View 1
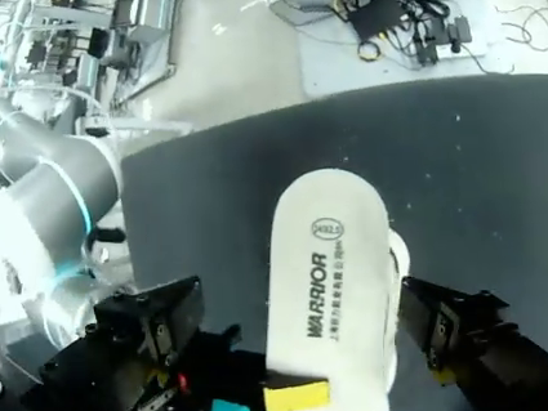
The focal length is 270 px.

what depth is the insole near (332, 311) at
~14.2 cm

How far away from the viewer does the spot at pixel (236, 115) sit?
~129.0 cm

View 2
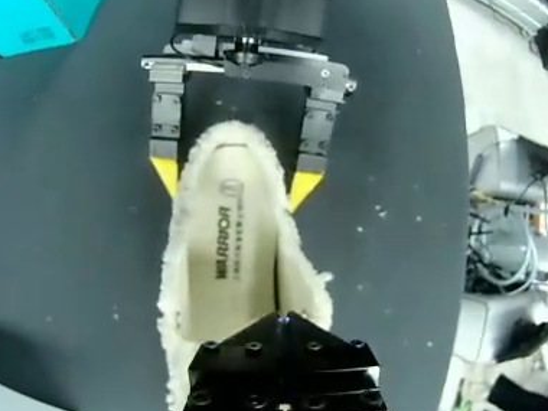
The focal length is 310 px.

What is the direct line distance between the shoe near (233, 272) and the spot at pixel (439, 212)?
~20.2 cm

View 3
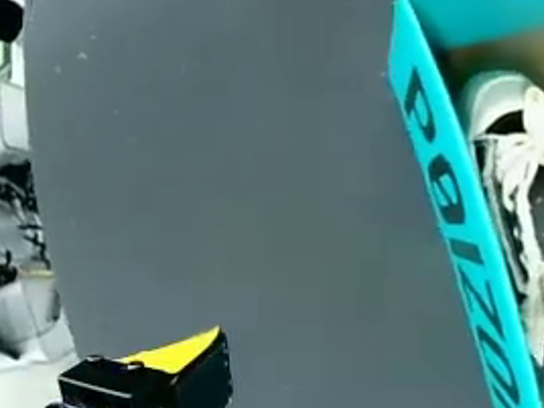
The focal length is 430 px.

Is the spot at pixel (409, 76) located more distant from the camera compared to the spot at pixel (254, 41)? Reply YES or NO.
NO

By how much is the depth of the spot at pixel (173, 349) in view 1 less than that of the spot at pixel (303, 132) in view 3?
31.0 cm

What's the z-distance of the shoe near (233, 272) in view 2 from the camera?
~21.3 cm

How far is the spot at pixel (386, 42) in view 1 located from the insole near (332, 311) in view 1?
~95.9 cm

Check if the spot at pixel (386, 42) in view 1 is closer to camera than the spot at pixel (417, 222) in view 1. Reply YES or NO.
NO

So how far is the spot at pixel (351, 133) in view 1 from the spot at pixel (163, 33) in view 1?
~181.1 cm

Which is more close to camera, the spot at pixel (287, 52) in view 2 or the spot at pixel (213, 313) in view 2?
the spot at pixel (287, 52) in view 2

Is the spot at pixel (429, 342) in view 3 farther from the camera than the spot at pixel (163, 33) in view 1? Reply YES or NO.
NO

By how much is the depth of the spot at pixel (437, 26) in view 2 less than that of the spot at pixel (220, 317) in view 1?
14.5 cm

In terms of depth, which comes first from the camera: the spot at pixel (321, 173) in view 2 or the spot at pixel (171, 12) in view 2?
the spot at pixel (321, 173) in view 2

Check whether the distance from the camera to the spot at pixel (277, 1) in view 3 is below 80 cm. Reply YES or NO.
YES

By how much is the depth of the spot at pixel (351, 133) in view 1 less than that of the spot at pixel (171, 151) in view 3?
14.9 cm

